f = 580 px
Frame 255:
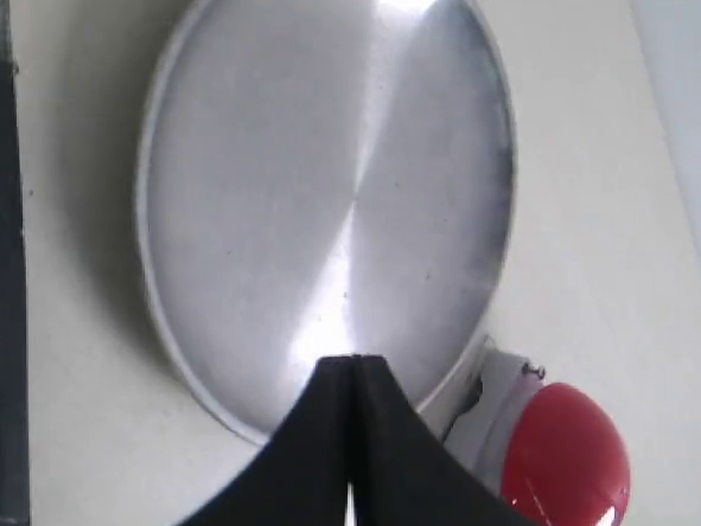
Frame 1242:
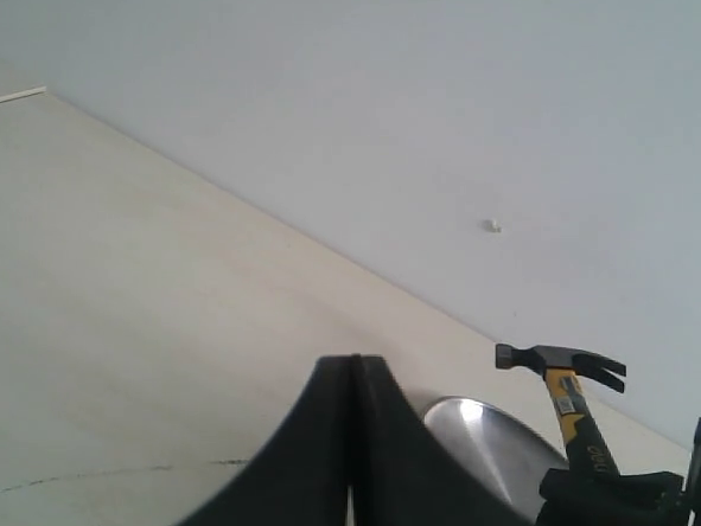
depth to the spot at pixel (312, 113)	25 inches
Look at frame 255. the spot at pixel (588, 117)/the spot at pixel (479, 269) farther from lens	The spot at pixel (588, 117)
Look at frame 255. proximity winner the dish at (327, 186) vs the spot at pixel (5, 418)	The spot at pixel (5, 418)
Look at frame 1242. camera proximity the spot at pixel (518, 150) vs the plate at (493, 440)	The plate at (493, 440)
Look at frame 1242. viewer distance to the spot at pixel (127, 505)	12 inches
